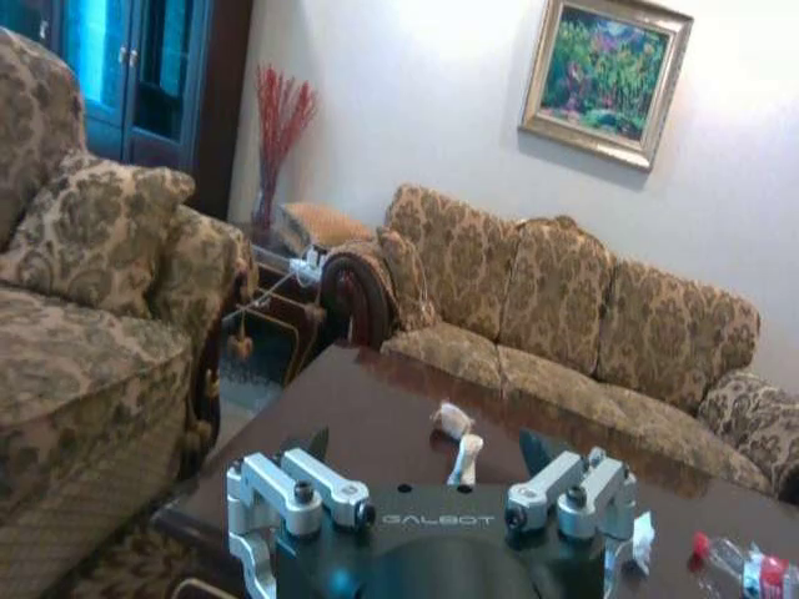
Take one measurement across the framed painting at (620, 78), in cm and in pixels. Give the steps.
True size ≈ 78.0 cm
Opposite edges: (535, 54), (672, 93)
Size in pixels = √((672 − 535)² + (93 − 54)²) = 142 px
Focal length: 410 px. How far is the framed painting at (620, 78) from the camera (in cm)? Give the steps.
Distance = focal length × true size ÷ size in pixels = 410 × 78.0 ÷ 142 = 225.2 cm
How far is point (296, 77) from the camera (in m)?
2.633
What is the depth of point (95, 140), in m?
2.435
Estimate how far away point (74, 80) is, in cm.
140.4
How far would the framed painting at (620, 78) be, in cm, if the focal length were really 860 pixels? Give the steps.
Distance = focal length × true size ÷ size in pixels = 860 × 78.0 ÷ 142 = 472.4 cm
